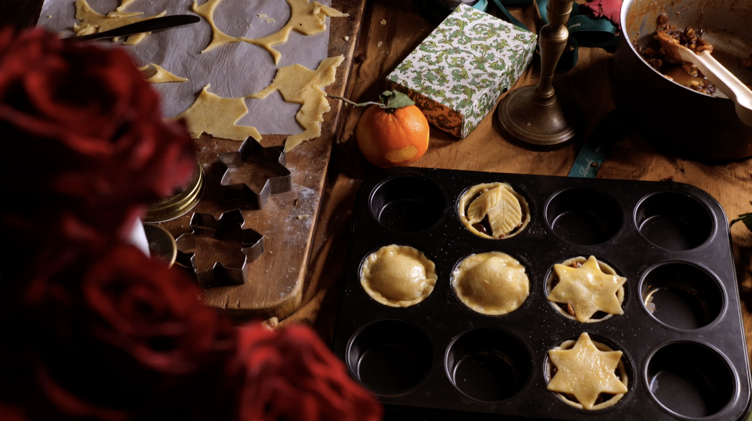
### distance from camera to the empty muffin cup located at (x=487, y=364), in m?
The depth is 0.709 m.

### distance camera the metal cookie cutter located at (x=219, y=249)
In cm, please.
Somewhere near 75.9 cm.

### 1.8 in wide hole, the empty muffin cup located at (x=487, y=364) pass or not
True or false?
False

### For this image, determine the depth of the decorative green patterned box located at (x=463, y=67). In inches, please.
Close to 34.4 in.

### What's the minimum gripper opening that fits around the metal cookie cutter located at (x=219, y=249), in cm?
About 7.4 cm.

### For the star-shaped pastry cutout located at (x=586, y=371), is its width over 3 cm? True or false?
True

